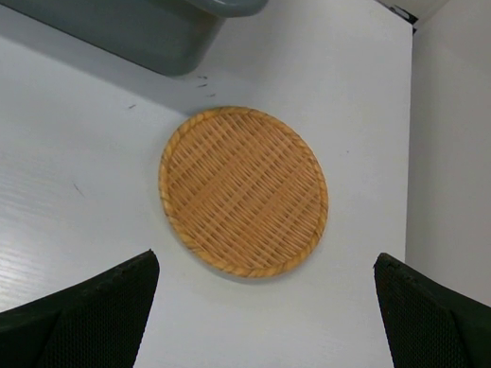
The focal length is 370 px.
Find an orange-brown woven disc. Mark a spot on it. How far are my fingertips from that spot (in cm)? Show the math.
Where the fingertips would meet: pixel (265, 259), depth ~ 14.9 cm
Orange-brown woven disc: pixel (244, 188), depth ~ 36.8 cm
Ahead = object depth - fingertip depth = 36.8 - 14.9 = 21.9 cm
Right of the fingertips ~ -2.9 cm
Down from the fingertips ~ -4.2 cm
Total distance = sqrt(ahead**2 + right**2 + down**2) = sqrt(21.9**2 + (-2.9)**2 + (-4.2)**2) = 22.5 cm
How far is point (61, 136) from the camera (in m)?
0.32
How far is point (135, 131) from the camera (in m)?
0.35
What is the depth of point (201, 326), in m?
0.33
